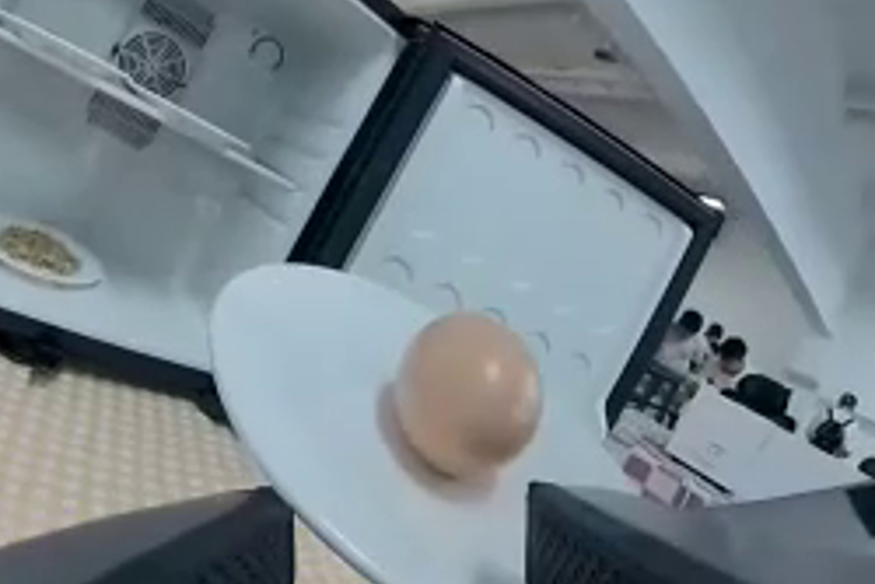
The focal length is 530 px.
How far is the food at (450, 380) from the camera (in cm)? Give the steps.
Physical size ≈ 3.6 cm
Edge pixels: (413, 343), (520, 449)
Apparent size = √((520 − 413)² + (449 − 343)²) = 151 px
Distance from the camera = focal length × physical size ÷ apparent size = 530 × 3.6 ÷ 151 = 12.6 cm
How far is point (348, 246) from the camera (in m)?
0.51
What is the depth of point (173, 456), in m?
0.44
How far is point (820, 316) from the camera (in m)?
4.08
